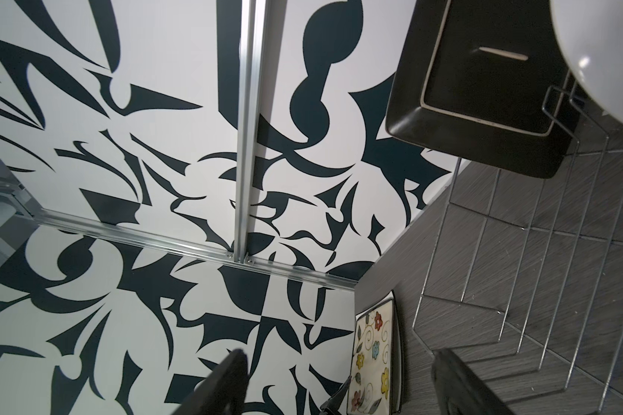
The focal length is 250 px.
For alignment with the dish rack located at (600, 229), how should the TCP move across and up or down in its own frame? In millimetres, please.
The sideways and vertical offset from the gripper's axis to the dish rack located at (600, 229) is 266 mm right and 36 mm down.
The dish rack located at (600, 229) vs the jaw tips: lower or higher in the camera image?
The dish rack located at (600, 229) is higher in the camera image.
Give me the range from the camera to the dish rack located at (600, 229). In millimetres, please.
Relative to the camera, the dish rack located at (600, 229) sits at a depth of 254 mm.
